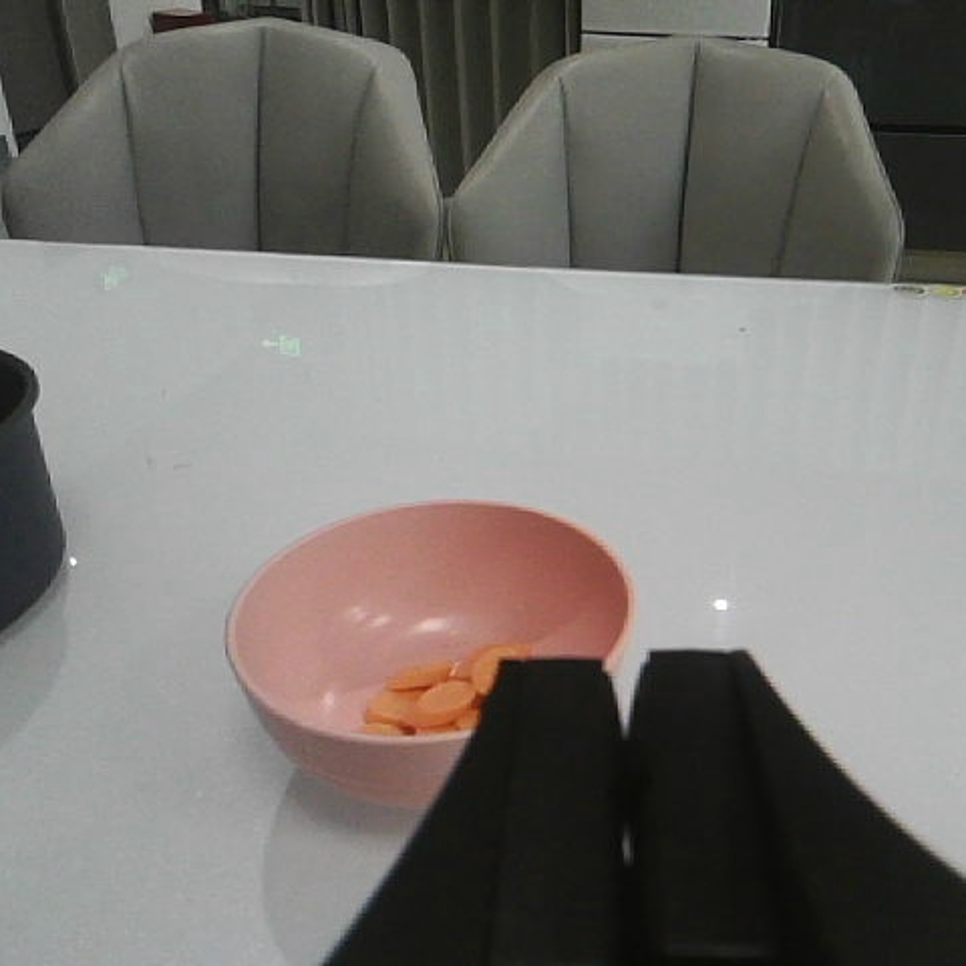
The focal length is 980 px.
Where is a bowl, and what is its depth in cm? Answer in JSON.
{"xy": [395, 588], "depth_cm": 38.9}
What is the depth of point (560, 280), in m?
0.81
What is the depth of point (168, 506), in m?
0.49
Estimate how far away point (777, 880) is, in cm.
7.9
